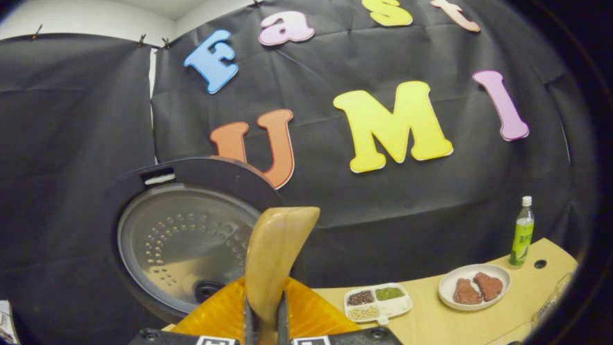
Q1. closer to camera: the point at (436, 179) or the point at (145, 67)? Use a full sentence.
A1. Weighing the point at (436, 179) against the point at (145, 67) for camera distance, the nearer is the point at (436, 179).

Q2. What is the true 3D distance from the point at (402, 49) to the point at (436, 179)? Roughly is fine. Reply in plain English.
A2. Straight-line distance, the point at (402, 49) to the point at (436, 179): 0.55 meters.

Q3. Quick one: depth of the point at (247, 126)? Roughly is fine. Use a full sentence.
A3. The point at (247, 126) appears at a camera distance of 0.75 meters.

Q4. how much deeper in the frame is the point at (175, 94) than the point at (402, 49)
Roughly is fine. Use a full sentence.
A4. With the point at (402, 49) set to zero depth, the point at (175, 94) sits at 0.13 meters.

